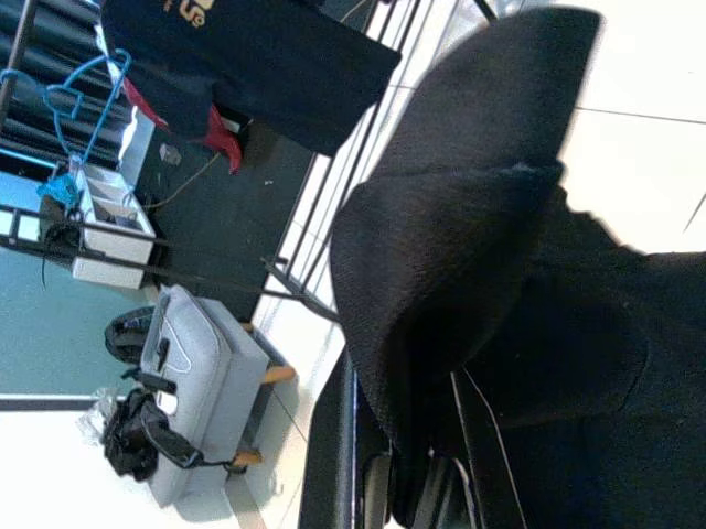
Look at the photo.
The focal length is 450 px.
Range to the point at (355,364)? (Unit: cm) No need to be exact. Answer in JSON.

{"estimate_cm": 7}

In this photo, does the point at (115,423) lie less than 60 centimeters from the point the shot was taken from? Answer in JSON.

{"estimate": false}

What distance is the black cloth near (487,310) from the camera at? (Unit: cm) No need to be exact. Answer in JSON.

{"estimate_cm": 7}

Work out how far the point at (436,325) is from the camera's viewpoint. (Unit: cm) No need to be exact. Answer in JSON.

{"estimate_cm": 7}

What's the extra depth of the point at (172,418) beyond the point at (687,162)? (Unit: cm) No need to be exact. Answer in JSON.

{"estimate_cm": 41}

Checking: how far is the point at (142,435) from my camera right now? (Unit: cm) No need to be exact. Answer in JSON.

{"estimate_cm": 118}

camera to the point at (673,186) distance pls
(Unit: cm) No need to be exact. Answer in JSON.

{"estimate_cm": 78}

